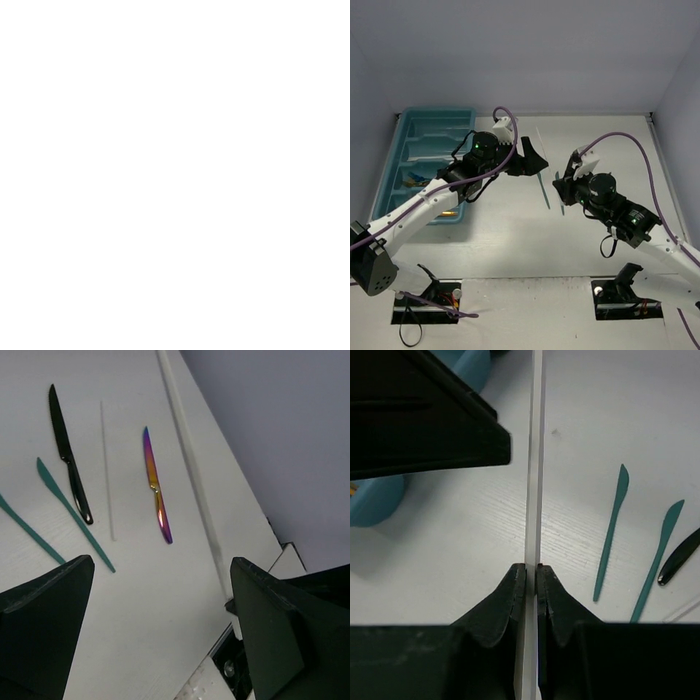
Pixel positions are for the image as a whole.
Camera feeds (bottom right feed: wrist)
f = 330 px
Input: Can you tell how far the point at (x=419, y=550) is from the camera?
(a) 22.2 centimeters (b) 93.5 centimeters (c) 192.0 centimeters (d) 45.5 centimeters
Output: (d)
Input: Straight-line distance, the point at (x=685, y=674) to the point at (x=556, y=355)?
(a) 59.6 centimeters (b) 35.0 centimeters (c) 20.5 centimeters (d) 12.0 centimeters
Output: (a)
Input: What's the difference between how far the point at (x=556, y=355) is and how far the point at (x=457, y=393) is from the camera?
(a) 43.1 centimeters (b) 67.9 centimeters (c) 27.3 centimeters (d) 17.3 centimeters
Output: (a)
Input: Find the distance between the point at (x=675, y=476) and the camera.
(a) 25.0 centimeters (b) 15.1 centimeters (c) 9.1 centimeters (d) 41.5 centimeters
Output: (d)
Input: Between the point at (x=685, y=674) and the point at (x=449, y=504), how much farther out is the latter?
(a) 21.2 centimeters (b) 30.7 centimeters (c) 64.2 centimeters (d) 44.4 centimeters
Output: (d)
Input: Measure how far the point at (x=675, y=476) and the point at (x=457, y=393) are from each other.
(a) 75.0 centimeters (b) 37.1 centimeters (c) 18.3 centimeters
Output: (b)
